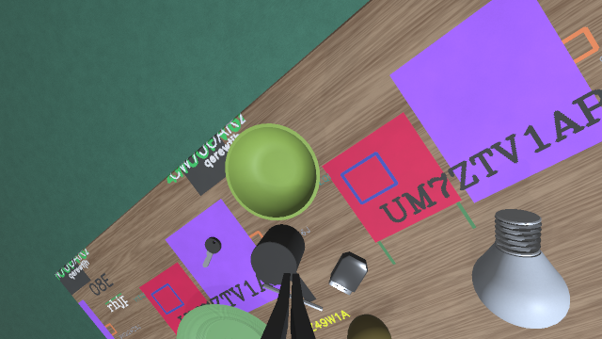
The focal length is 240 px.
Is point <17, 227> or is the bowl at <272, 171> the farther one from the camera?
Point <17, 227>
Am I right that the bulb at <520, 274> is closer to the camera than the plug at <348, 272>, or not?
Yes
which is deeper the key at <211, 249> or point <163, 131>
Point <163, 131>
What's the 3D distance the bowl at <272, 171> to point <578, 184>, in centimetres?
24.9 centimeters
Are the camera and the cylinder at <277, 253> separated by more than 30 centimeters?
No
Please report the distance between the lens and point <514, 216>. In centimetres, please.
17.2 centimeters
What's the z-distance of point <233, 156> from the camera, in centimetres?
21.8 centimeters
